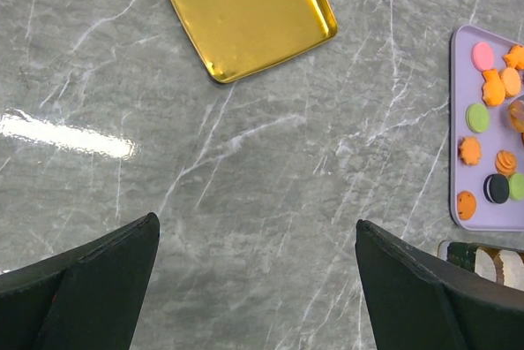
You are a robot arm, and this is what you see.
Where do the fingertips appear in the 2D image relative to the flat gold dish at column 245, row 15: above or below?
Below.

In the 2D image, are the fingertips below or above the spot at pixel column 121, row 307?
Above.

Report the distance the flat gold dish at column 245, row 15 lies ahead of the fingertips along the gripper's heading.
Around 0.298 m.

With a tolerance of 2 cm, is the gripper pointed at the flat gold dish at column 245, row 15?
Nope.

